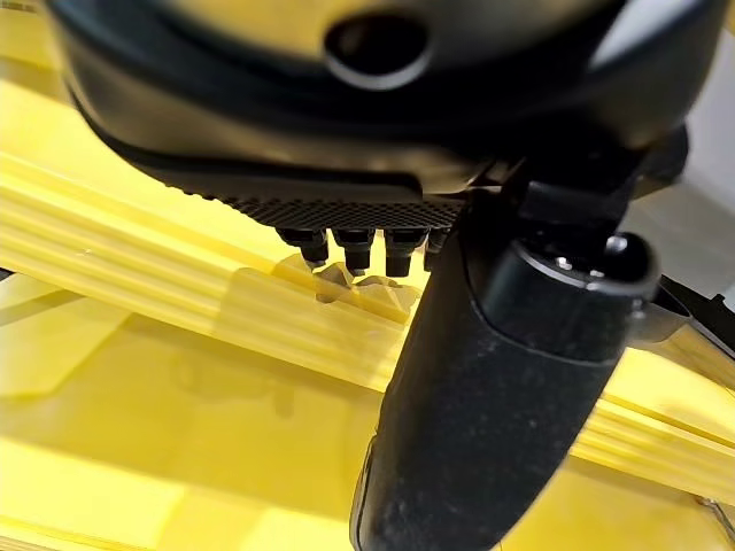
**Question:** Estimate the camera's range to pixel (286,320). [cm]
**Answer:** 16.6 centimeters, roughly.

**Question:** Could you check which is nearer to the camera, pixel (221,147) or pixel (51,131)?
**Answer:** It's pixel (221,147).

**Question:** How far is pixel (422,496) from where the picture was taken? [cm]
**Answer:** The camera is 8.2 centimeters from pixel (422,496).

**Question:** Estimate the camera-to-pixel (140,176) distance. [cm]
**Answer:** 16.7 centimeters.

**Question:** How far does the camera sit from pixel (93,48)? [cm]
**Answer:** The camera is 4.4 centimeters from pixel (93,48).

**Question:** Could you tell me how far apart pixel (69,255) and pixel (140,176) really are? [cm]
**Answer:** Somewhere around 4.9 centimeters.

